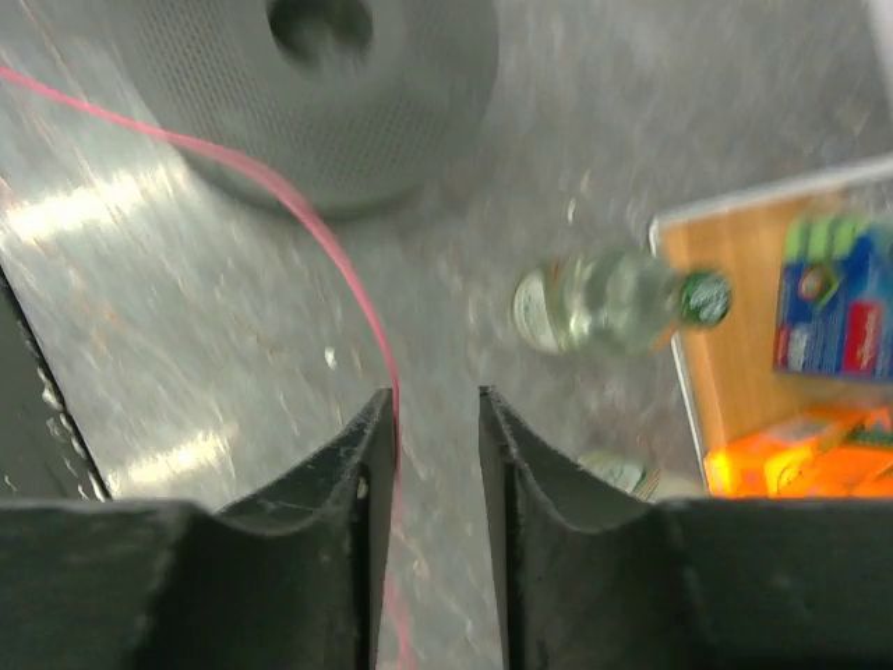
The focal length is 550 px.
Which way should the camera turn, left or right, for the green-capped bottle at (618,300) to leave the frame before whatever is at the centre of the current view does?
Options: right | left
left

If the photo were flipped upside down, which of the green-capped bottle at (618,300) or the dark perforated spool at (357,133) would end up nearer the bottom edge?
Options: the dark perforated spool | the green-capped bottle
the dark perforated spool

Were the green-capped bottle at (618,300) exchanged with an item placed at the very middle of the picture, in which direction, right or left, would the item be carried?
Options: right | left
right

